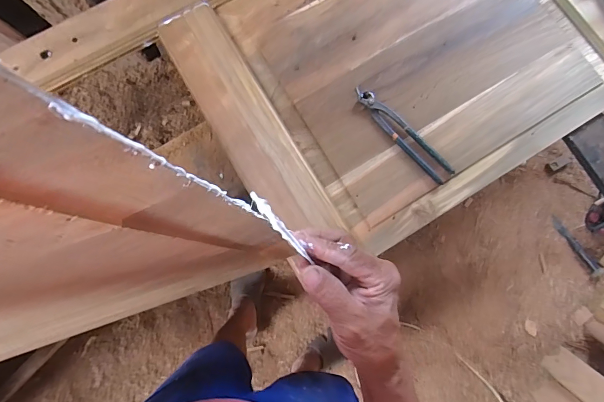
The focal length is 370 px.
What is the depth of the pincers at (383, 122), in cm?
67.6
